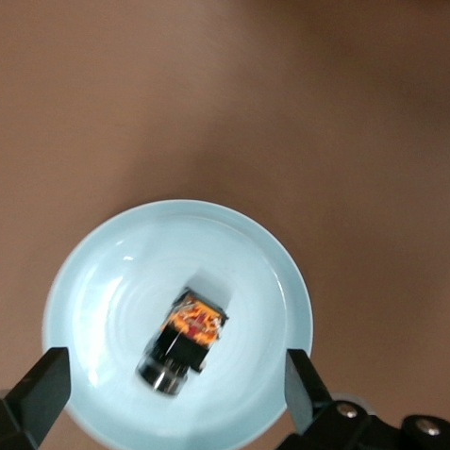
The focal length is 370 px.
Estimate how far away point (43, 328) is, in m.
0.26
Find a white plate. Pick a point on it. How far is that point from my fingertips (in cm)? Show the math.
Where the fingertips would meet: at (178, 368), depth ≈ 16.4 cm
White plate: at (117, 285), depth ≈ 25.5 cm
Ahead = object depth - fingertip depth = 25.5 - 16.4 = 9.1 cm
Right of the fingertips ≈ -4.8 cm
Down from the fingertips ≈ -2.4 cm
Distance = √(ahead² + right² + down²) = √(9.1² + (-4.8)² + (-2.4)²) = 10.6 cm
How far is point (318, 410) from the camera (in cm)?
11.2
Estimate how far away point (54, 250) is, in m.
0.26
